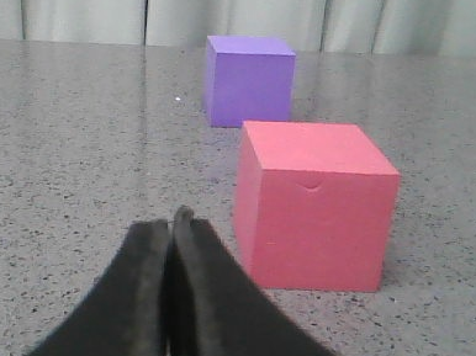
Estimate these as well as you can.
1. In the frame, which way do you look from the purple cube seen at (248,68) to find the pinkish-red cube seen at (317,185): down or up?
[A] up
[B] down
B
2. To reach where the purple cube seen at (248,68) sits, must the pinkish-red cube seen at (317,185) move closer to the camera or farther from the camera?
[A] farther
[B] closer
A
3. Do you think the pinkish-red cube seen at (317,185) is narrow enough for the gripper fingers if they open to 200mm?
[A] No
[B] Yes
B
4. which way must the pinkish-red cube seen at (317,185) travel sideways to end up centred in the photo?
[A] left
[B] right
A
